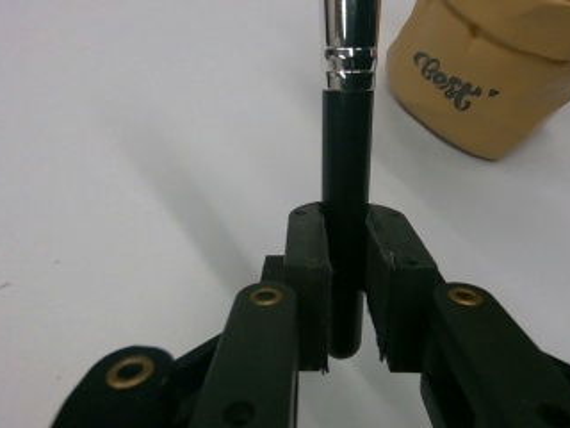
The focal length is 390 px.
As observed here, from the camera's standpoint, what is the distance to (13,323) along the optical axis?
0.140m

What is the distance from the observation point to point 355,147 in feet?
0.250

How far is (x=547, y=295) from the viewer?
14.3 cm

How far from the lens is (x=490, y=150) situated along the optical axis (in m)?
0.166

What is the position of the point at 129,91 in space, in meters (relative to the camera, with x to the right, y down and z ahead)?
(-0.076, -0.060, 0.196)

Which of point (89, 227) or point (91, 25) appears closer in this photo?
point (89, 227)

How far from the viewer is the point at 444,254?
0.498 ft

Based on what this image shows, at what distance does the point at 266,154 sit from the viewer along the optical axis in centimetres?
17.7

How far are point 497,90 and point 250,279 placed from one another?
118 mm

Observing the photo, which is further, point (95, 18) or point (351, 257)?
point (95, 18)

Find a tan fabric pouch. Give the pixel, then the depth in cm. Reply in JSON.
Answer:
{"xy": [512, 72], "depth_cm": 13.3}

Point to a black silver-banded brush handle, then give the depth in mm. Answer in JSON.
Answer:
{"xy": [348, 134], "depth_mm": 75}

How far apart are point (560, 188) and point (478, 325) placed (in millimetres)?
151

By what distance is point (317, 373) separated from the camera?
0.429ft

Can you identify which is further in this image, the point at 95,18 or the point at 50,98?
the point at 95,18

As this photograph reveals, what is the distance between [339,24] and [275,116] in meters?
0.119

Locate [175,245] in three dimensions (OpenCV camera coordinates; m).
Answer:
(-0.042, 0.012, 0.154)

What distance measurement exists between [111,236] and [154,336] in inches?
1.76

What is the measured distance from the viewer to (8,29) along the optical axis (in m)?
0.218
